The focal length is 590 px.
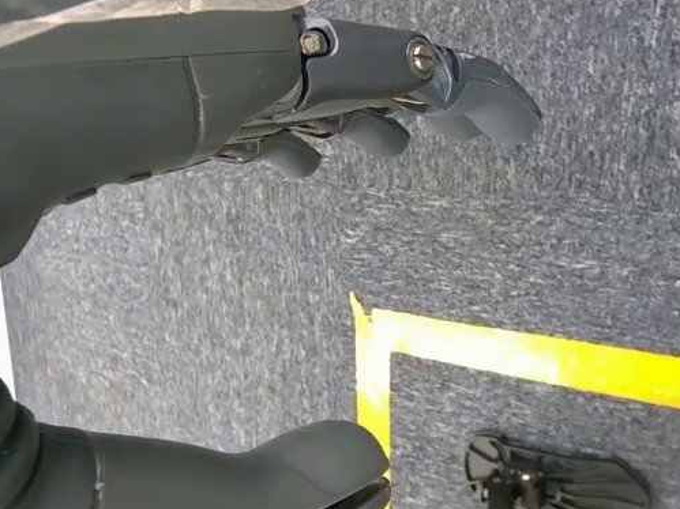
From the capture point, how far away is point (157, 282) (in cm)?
127.2

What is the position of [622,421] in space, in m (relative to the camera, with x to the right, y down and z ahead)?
(0.349, 0.207, 0.694)

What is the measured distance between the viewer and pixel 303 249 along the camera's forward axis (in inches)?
39.04

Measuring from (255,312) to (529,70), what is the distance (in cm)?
63.5

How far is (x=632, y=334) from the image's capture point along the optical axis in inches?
26.51

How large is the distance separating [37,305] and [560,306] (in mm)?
1419

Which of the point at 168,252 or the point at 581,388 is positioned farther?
the point at 168,252

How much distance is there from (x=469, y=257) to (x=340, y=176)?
24.9 centimetres

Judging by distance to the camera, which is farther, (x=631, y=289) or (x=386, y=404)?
(x=386, y=404)

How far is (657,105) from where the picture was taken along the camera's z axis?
2.054ft

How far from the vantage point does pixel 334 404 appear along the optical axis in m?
0.998

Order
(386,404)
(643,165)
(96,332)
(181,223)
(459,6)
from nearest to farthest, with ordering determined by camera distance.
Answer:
(643,165)
(459,6)
(386,404)
(181,223)
(96,332)

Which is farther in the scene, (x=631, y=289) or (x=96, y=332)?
(x=96, y=332)

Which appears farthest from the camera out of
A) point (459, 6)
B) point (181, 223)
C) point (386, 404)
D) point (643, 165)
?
point (181, 223)

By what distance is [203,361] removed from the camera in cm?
121.2

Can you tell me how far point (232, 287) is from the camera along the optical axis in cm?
112.2

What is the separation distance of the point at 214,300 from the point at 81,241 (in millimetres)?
482

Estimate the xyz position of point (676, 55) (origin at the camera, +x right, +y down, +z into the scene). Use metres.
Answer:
(0.359, -0.213, 0.608)

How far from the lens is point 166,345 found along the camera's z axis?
1286 mm

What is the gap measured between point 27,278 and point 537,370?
1.419m

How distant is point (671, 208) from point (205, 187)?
2.620 feet

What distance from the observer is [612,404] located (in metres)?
0.698

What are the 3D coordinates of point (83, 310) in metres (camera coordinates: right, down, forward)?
(-0.628, 0.141, 1.484)
